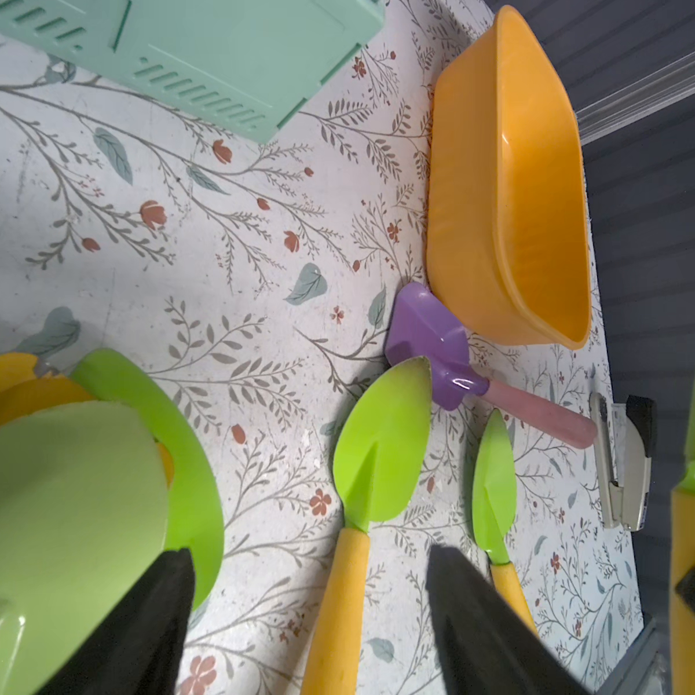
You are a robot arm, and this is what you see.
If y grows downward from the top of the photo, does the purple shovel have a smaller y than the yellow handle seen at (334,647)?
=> yes
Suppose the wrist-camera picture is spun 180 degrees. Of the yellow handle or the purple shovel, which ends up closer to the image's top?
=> the yellow handle
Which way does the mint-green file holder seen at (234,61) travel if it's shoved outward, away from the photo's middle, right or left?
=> left
